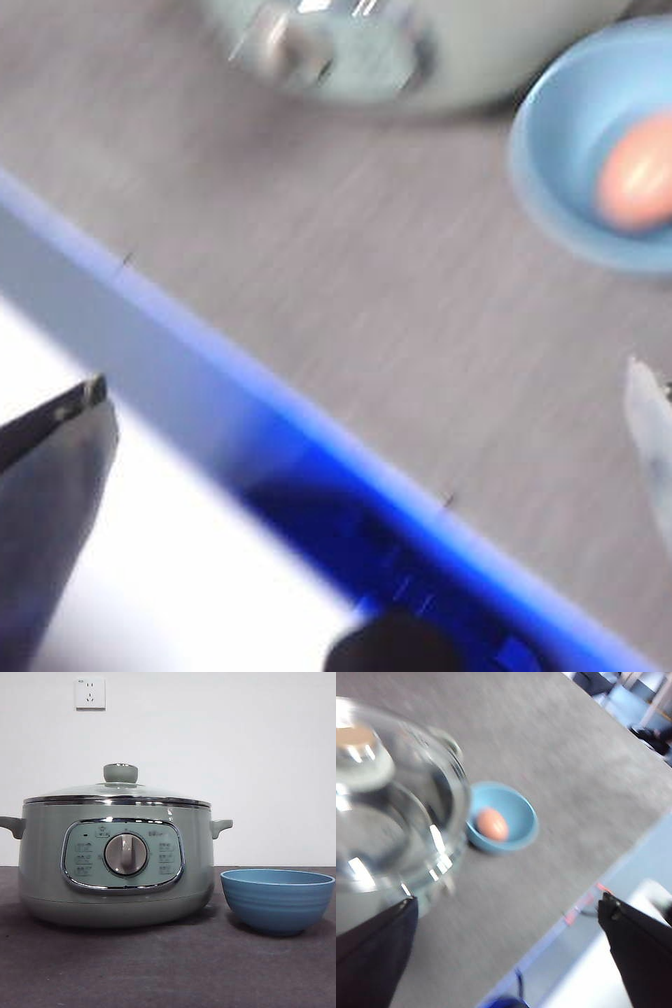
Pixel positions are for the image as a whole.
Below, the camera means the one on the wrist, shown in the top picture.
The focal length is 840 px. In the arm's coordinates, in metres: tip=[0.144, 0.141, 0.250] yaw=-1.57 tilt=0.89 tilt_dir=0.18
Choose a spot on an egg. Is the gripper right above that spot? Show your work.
Egg: pixel (655, 171)
Spot straight below the gripper: (500, 584)
Offset right in the picture ≈ 0.081 m
Offset up in the picture ≈ 0.158 m
Picture right, in the arm's axes = (cos(yaw), sin(yaw)) = (cos(-1.57), sin(-1.57)) = (0.001, -1.000)
Picture up, in the arm's axes = (-sin(yaw), cos(yaw)) = (1.000, 0.001)
Move = offset right × picture right + offset up × picture up = 0.081 × (0.001, -1.000) + 0.158 × (1.000, 0.001) = (0.158, -0.081) m
New position = tip + move = (0.144, 0.141) + (0.158, -0.081) = (0.302, 0.060) m
Length of the move = √(0.158² + (-0.081)²) = 0.178 m
Lined up (within 0.02 m)? 0.178 ≥ 0.02, so no
